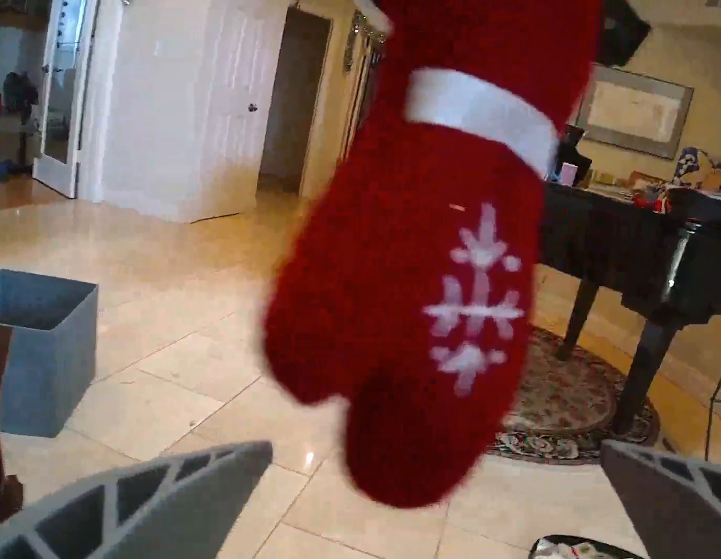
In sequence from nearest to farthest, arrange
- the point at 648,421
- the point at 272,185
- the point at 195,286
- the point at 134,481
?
the point at 134,481, the point at 648,421, the point at 195,286, the point at 272,185

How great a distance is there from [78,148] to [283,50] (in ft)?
7.206

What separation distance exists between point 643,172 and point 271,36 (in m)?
3.052

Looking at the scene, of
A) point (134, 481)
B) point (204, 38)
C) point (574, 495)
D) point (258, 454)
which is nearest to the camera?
point (134, 481)

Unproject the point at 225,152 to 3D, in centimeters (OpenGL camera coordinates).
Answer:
(-103.0, 96.4, -396.7)

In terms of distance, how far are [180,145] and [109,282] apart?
55.16 inches

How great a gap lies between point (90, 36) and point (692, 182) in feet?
14.167

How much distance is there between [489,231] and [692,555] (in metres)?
0.064

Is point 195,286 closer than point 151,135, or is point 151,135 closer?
point 195,286

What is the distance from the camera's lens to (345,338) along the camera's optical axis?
0.277 feet

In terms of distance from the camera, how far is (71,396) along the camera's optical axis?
1472 mm

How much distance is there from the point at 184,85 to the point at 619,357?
3334 millimetres

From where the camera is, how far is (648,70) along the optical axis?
3313mm

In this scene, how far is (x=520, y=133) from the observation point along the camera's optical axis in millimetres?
96

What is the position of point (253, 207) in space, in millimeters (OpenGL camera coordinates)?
(-953, 638, -4618)

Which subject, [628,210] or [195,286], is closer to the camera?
[628,210]

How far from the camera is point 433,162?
0.089m

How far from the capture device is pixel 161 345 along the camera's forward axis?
2013 millimetres

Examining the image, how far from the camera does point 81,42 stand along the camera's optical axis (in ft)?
11.391

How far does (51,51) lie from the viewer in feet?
12.093

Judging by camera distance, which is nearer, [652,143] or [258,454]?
[258,454]

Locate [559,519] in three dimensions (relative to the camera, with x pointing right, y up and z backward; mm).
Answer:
(601, -738, -1433)

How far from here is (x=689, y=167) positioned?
3.285 meters
